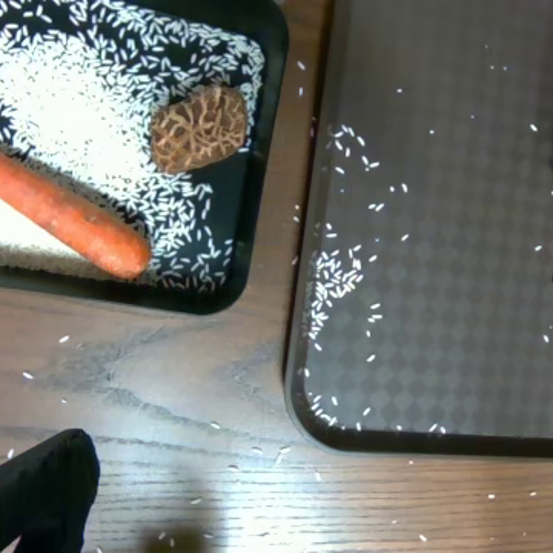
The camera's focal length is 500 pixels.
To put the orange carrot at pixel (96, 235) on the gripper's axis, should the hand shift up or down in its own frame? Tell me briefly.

Go down.

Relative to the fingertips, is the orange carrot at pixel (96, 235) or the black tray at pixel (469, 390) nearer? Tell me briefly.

It's the orange carrot.

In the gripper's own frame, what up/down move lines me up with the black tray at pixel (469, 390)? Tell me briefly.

It's 0.162 m down.

